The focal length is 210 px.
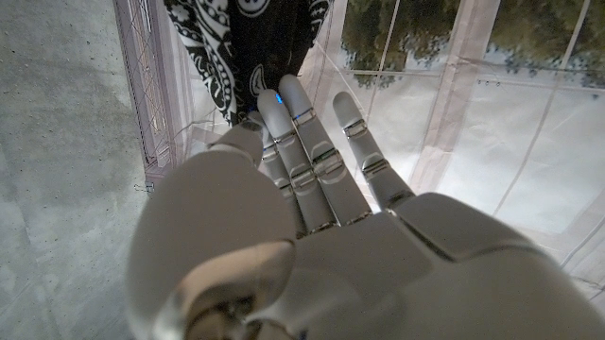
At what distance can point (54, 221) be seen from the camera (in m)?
0.593

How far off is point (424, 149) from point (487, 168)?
0.077m

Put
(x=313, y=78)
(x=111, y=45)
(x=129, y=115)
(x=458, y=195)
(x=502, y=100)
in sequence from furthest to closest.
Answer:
1. (x=129, y=115)
2. (x=111, y=45)
3. (x=313, y=78)
4. (x=458, y=195)
5. (x=502, y=100)

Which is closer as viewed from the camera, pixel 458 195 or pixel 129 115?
pixel 458 195

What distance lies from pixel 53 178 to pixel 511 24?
3.228 ft

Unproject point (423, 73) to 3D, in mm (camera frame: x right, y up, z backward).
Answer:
(173, 130, -290)

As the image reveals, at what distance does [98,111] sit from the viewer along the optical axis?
618 mm

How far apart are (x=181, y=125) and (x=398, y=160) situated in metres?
0.538

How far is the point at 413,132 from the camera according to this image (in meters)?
0.299

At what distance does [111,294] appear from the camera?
0.803 meters

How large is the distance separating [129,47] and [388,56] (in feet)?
1.975

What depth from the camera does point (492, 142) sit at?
0.267 meters

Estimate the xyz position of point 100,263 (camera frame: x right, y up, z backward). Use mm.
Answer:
(-691, -283, -737)

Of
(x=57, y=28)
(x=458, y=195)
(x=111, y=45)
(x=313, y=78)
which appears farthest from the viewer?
(x=111, y=45)

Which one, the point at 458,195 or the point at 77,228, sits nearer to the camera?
the point at 458,195

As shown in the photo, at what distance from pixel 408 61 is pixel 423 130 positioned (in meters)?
0.093

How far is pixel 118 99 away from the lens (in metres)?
0.657

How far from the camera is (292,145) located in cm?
12.2

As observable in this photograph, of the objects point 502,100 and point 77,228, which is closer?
point 502,100

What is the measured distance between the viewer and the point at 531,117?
25.0 centimetres

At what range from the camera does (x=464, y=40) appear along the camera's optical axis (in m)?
0.270

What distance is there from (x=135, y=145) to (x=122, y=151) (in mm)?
44

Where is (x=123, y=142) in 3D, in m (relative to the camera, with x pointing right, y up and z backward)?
(-0.586, 0.102, -0.706)
